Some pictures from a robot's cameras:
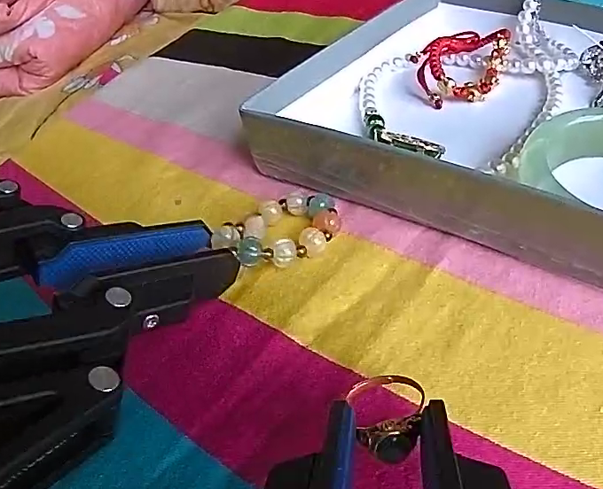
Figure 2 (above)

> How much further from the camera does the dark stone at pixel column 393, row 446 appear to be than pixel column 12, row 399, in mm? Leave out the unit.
23
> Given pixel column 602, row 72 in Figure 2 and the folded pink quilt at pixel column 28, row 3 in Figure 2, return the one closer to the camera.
pixel column 602, row 72 in Figure 2
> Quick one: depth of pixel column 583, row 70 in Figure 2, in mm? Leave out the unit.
236
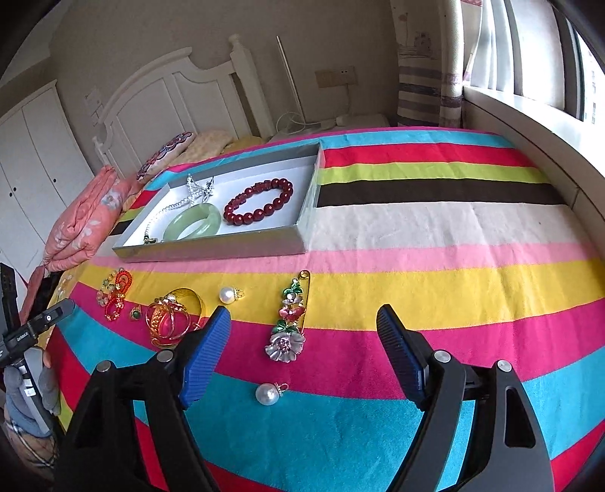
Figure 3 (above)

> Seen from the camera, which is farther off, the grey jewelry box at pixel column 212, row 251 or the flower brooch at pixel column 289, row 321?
grey jewelry box
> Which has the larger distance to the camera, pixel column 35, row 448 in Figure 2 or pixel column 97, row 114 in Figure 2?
pixel column 97, row 114 in Figure 2
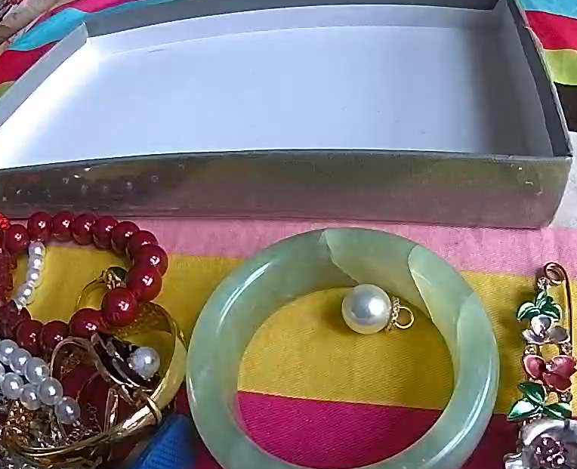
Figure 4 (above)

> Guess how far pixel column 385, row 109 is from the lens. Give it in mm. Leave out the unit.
191
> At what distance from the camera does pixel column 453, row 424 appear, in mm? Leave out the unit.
85
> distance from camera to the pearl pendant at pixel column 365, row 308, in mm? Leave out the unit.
118
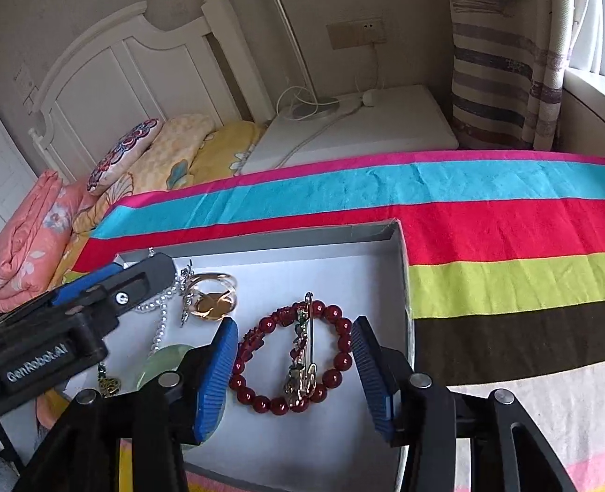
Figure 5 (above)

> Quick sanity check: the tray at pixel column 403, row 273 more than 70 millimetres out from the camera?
Yes
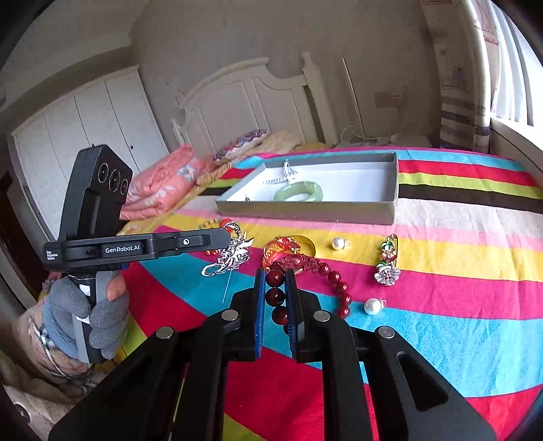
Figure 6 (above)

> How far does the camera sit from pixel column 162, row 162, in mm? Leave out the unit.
1155
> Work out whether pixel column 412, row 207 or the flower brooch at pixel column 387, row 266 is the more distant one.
pixel column 412, row 207
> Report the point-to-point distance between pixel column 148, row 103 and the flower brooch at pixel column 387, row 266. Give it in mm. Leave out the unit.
2659
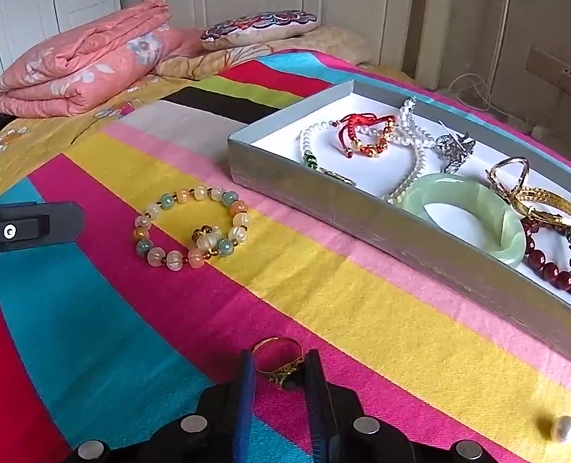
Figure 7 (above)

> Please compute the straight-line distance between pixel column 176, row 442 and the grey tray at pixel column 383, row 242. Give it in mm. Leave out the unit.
132
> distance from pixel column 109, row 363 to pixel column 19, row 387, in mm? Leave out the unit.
53
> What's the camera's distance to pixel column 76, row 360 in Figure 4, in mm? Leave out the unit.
120
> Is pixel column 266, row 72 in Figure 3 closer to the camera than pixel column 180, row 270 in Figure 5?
No
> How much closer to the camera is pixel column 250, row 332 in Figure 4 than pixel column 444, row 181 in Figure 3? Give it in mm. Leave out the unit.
87
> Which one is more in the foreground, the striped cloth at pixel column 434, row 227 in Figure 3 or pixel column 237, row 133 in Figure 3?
striped cloth at pixel column 434, row 227 in Figure 3
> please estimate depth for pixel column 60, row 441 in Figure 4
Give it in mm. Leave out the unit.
106
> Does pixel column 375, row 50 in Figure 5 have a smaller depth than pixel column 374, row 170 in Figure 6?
No
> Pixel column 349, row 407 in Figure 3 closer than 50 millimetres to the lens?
No
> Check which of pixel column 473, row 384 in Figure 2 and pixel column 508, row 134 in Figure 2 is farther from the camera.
pixel column 508, row 134 in Figure 2
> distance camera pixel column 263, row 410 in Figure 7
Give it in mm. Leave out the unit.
109
